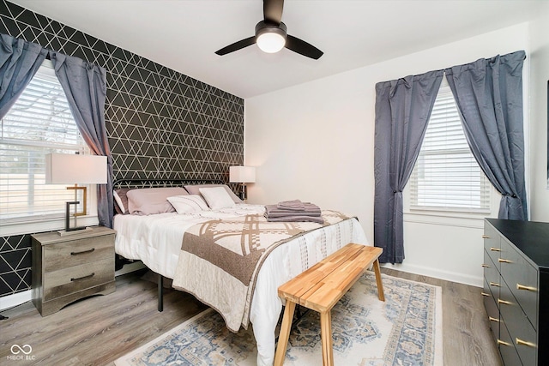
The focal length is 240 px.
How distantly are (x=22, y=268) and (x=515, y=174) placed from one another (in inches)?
189

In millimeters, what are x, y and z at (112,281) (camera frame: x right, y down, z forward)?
(-1614, 985, 2387)

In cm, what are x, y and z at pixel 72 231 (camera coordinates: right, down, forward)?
(-191, 46, 226)

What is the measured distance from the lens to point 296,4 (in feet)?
6.98

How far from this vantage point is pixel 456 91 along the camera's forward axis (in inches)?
104

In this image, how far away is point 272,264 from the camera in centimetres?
144

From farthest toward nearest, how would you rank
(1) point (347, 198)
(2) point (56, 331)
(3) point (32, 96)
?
(1) point (347, 198), (3) point (32, 96), (2) point (56, 331)

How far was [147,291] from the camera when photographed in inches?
97.3

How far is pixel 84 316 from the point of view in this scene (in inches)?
77.6

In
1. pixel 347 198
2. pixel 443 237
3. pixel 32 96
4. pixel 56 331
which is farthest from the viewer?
pixel 347 198

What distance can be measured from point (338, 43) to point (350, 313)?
111 inches

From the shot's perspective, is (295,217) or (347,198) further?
(347,198)

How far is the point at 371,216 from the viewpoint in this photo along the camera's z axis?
3.28 m

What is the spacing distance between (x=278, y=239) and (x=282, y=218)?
61cm

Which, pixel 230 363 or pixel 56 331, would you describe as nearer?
pixel 230 363

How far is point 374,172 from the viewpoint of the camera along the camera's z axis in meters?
3.18

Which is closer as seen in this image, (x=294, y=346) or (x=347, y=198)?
(x=294, y=346)

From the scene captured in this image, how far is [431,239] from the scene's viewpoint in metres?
2.88

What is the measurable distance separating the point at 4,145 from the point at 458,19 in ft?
14.5

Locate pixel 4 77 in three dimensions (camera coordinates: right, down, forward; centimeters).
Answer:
(-231, -90, 205)

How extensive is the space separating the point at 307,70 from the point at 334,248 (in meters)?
2.56

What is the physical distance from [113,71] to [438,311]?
4.18 meters

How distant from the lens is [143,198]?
2734 mm
